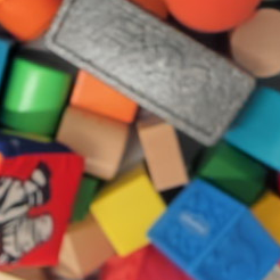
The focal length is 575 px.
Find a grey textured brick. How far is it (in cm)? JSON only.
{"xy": [149, 58], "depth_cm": 35.3}
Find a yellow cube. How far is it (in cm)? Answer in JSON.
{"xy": [126, 209], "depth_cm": 39.4}
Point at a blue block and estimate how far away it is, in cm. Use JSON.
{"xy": [215, 239], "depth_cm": 35.0}
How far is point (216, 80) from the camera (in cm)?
34.8
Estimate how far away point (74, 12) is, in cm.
35.6
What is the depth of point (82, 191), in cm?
40.3
